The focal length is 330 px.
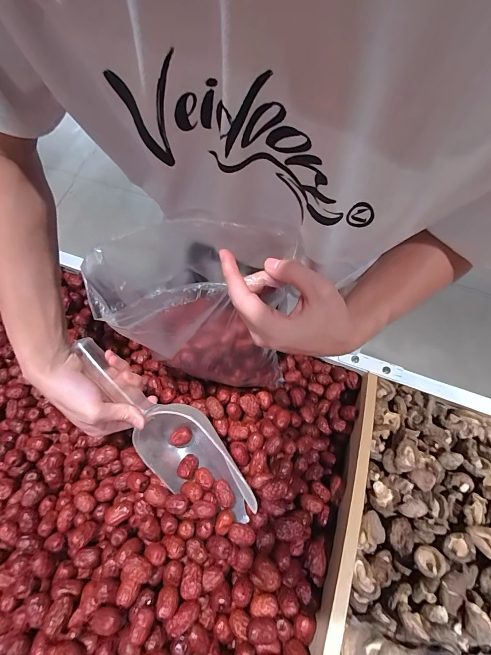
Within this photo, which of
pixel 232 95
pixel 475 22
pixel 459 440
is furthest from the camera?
pixel 459 440

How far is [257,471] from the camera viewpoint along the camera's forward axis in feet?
1.38

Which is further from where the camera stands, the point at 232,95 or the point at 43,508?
the point at 43,508

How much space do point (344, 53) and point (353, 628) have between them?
47.2 cm

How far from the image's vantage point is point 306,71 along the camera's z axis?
165mm

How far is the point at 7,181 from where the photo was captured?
319 mm

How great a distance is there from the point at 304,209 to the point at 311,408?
34.2cm

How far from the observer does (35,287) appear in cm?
34.4

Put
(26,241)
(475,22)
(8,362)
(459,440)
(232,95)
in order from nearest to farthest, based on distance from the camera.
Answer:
1. (475,22)
2. (232,95)
3. (26,241)
4. (459,440)
5. (8,362)

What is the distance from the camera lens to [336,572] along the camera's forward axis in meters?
0.34

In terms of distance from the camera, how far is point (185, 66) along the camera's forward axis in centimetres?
18.6

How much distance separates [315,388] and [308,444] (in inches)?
4.08

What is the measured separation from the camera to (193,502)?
1.241 ft

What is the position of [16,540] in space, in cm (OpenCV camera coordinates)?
(-27.5, 25.6, 39.2)

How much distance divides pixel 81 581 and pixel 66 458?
146 mm

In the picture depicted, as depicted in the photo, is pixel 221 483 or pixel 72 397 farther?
pixel 221 483

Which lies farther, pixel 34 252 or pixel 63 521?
pixel 63 521

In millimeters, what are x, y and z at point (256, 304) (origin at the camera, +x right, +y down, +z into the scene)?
(9, -18, 257)

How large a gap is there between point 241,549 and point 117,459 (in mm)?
194

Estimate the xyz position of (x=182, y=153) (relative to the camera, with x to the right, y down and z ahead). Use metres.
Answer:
(-0.050, -0.137, 0.258)

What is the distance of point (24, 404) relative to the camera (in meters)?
0.52

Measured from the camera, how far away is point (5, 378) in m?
0.55
